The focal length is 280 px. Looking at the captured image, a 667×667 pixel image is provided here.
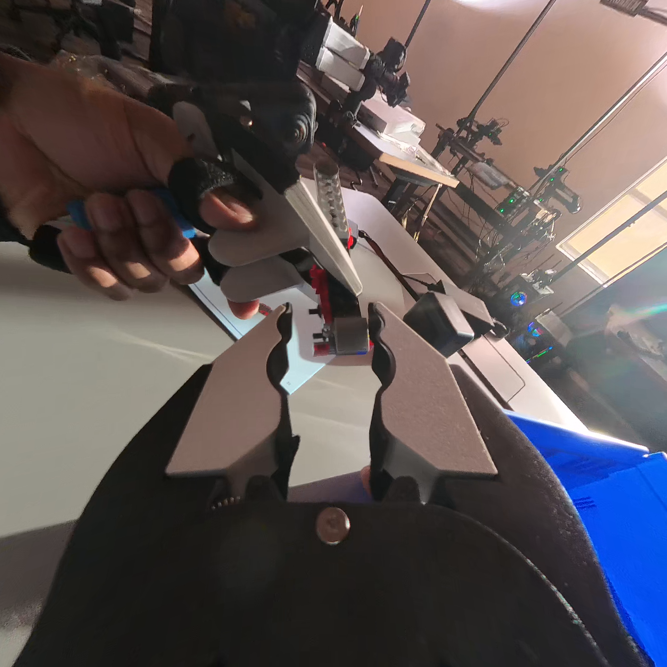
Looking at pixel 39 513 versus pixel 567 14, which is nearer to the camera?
pixel 39 513

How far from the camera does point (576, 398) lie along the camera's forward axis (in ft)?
7.421

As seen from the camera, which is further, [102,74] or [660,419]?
[660,419]

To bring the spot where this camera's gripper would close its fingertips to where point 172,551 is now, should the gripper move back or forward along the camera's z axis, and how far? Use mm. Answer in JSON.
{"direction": "back", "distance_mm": 106}

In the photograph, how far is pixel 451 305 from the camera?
362 mm

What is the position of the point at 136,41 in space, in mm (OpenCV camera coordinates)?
(-1983, -2931, 2809)

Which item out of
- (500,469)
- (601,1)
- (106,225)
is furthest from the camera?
(601,1)

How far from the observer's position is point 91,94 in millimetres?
129

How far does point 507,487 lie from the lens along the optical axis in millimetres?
61

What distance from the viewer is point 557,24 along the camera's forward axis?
2590 mm

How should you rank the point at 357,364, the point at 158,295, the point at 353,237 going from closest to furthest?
the point at 158,295
the point at 357,364
the point at 353,237

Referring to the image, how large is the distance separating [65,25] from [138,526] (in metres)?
3.730

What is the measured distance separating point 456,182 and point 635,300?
221.0 centimetres

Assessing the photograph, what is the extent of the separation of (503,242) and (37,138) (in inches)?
117.49

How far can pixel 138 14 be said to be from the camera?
3085mm

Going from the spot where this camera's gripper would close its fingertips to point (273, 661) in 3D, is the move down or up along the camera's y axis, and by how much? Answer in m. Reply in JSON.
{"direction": "down", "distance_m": 0.058}

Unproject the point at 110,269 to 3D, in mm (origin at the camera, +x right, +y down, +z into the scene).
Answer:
(-115, -33, 144)

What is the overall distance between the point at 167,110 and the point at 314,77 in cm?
169.1

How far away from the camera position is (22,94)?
0.123 meters

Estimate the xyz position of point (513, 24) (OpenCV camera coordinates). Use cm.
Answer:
(184.7, -317.4, 287.4)

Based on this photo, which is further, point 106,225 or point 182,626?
point 106,225

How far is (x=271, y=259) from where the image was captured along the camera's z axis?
7.10 inches

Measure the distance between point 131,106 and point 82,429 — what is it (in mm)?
174

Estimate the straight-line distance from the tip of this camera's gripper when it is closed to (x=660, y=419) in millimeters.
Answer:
3047

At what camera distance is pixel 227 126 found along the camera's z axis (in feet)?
0.469

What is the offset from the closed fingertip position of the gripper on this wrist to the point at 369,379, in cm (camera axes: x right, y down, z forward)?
(4.0, 6.4, 14.4)

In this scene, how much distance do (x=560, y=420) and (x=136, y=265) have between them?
565 mm
